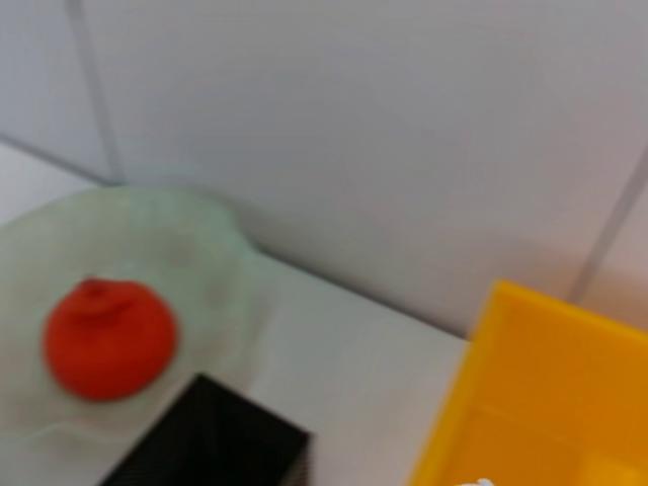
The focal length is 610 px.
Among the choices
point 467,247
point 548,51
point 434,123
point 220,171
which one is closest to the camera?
point 548,51

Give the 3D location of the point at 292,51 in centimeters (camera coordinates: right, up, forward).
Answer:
(-2.4, 12.1, 38.4)

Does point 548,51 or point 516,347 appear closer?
point 548,51

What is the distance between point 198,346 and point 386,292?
0.15 m

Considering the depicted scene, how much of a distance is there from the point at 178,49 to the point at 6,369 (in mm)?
253

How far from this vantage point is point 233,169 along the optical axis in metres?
0.48

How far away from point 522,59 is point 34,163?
475mm

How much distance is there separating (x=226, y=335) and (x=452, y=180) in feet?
0.66

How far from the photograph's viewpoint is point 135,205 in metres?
0.50

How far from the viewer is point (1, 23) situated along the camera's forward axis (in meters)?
0.52

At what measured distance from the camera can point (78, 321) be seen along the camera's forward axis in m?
0.40

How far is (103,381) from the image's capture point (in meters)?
0.40

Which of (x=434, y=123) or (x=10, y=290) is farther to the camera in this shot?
(x=10, y=290)

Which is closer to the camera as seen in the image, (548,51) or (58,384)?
(548,51)

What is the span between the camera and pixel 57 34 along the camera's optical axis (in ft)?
1.60

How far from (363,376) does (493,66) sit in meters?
0.23

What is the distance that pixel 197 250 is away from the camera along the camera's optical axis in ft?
1.60

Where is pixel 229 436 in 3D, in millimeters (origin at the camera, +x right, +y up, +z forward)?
(-55, -105, 335)

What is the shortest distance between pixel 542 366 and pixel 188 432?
0.691 feet

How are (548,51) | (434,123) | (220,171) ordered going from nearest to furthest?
(548,51), (434,123), (220,171)

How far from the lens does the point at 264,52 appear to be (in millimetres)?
395

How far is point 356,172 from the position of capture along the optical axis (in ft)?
1.39

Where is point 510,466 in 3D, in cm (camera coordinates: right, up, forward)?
(11.5, -14.2, 39.5)
